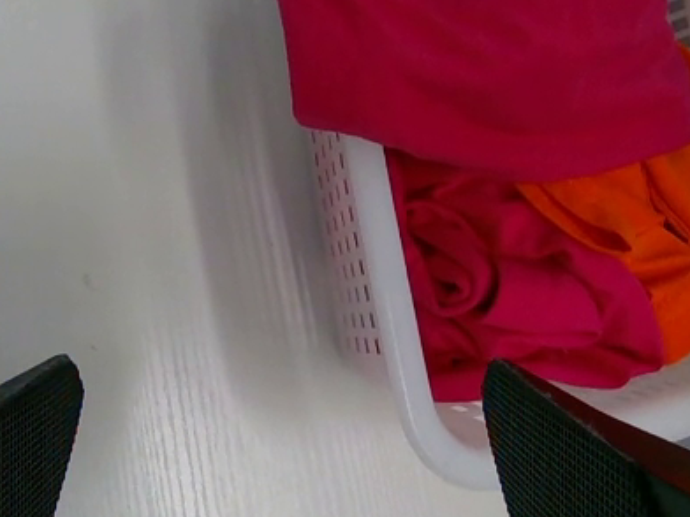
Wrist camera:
### Okay, how far behind the point at (560, 18) does the point at (430, 329) sit, in centimeters? Format: JSON
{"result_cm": 6.5}

### Is the gap between the camera and the point at (296, 283) smaller than 68 cm? Format: JSON
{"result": true}

### Guess how far the point at (455, 442) is from the lens. Measure in centimeters. Format: JSON
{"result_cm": 22.6}

### Tell me the distance from the camera to the point at (247, 345). Measure in centimeters. Format: JSON
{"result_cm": 30.6}

### Could you estimate how far the point at (653, 243) is from the camera, in centimeters? Format: JSON
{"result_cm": 30.5}

### What's the distance between the point at (689, 174) and the point at (653, 243), in centimeters? Format: JSON
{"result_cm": 4.7}

### How far are the point at (296, 283) and the point at (247, 345) from each other, in centimeters? Format: JSON
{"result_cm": 3.8}

